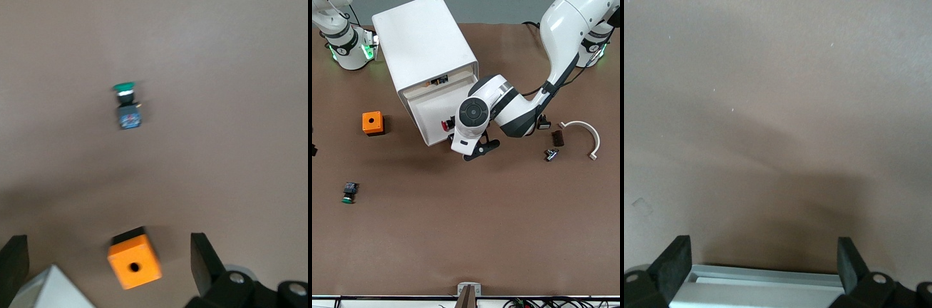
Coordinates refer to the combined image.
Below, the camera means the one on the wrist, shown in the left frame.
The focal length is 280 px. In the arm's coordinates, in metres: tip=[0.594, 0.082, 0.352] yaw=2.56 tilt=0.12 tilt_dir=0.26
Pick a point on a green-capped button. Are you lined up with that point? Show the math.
Green-capped button: pixel (126, 105)
Going straight down, the gripper lands at: (136, 130)
Offset right in the image ≈ -0.015 m
Offset up in the image ≈ 0.049 m
Image right, in the arm's axes = (cos(yaw), sin(yaw)) = (cos(2.56), sin(2.56)) = (-0.836, 0.549)
Image up, in the arm's axes = (-sin(yaw), cos(yaw)) = (-0.549, -0.836)
Move = offset right × image right + offset up × image up = -0.015 × (-0.836, 0.549) + 0.049 × (-0.549, -0.836) = (-0.014, -0.049) m
New position = tip + move = (0.594, 0.082) + (-0.014, -0.049) = (0.580, 0.033) m
Length of the move = √((-0.014)² + (-0.049)²) = 0.051 m
Lined up (within 0.02 m)? 0.051 ≥ 0.02, so no
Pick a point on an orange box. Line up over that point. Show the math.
Orange box: pixel (135, 263)
Going straight down, the gripper lands at: (136, 130)
Offset right in the image ≈ -0.001 m
Offset up in the image ≈ -0.246 m
Image right, in the arm's axes = (cos(yaw), sin(yaw)) = (cos(2.56), sin(2.56)) = (-0.836, 0.549)
Image up, in the arm's axes = (-sin(yaw), cos(yaw)) = (-0.549, -0.836)
Move = offset right × image right + offset up × image up = -0.001 × (-0.836, 0.549) + (-0.246) × (-0.549, -0.836) = (0.136, 0.205) m
New position = tip + move = (0.594, 0.082) + (0.136, 0.205) = (0.730, 0.287) m
Length of the move = √(0.136² + 0.205²) = 0.246 m
Lined up to begin with (within 0.02 m)? 0.246 ≥ 0.02, so no
